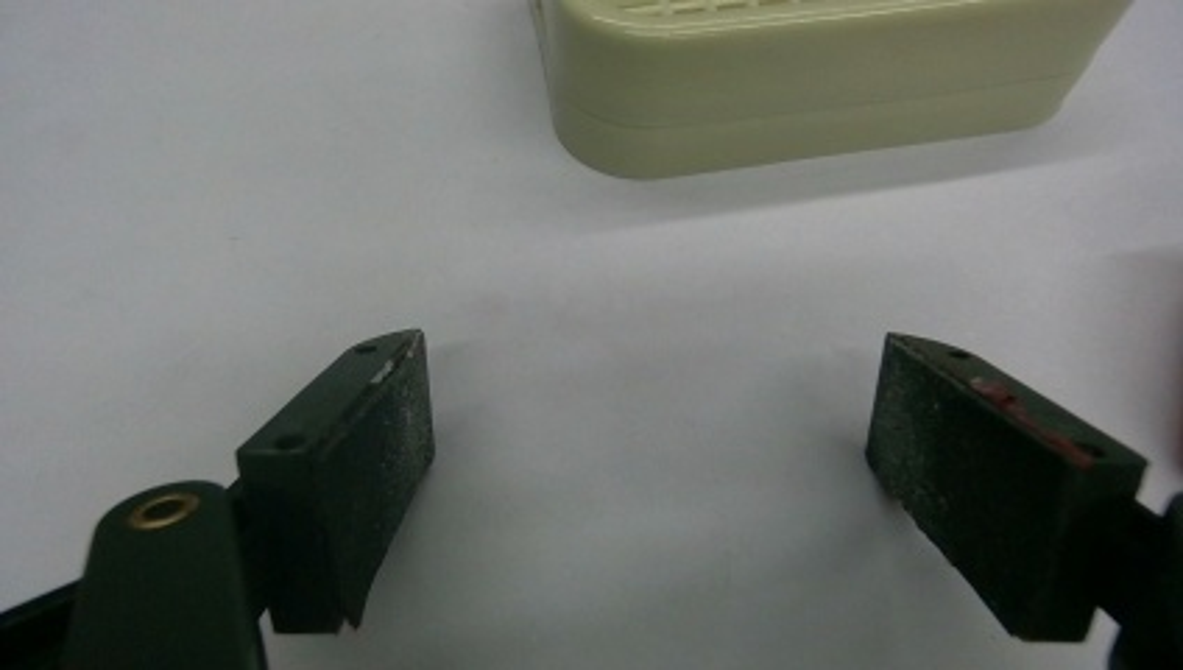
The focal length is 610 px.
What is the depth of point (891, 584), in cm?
9.2
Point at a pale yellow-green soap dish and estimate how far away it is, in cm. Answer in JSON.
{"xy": [704, 85], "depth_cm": 11.5}
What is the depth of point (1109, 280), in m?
0.119
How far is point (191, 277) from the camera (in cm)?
12.2
